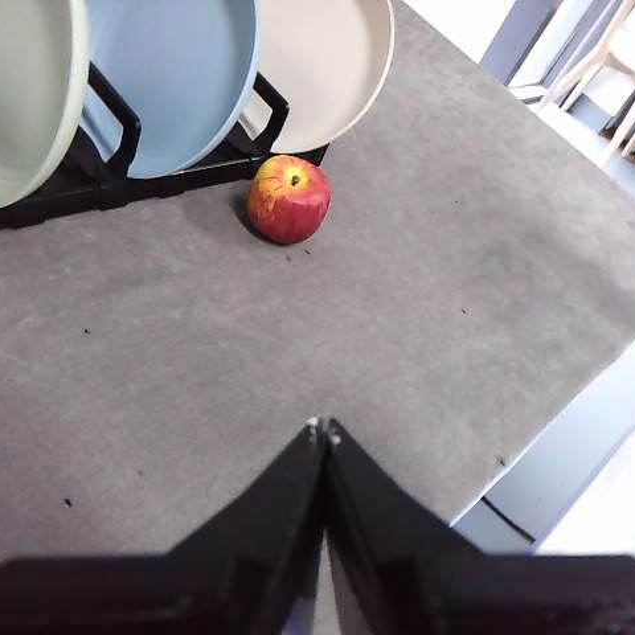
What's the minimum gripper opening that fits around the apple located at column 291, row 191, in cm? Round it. 7 cm
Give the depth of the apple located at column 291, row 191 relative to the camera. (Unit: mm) About 499 mm.
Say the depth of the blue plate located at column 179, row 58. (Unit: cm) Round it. Around 49 cm.
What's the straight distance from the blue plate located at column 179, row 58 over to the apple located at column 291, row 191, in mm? My estimate is 140 mm.
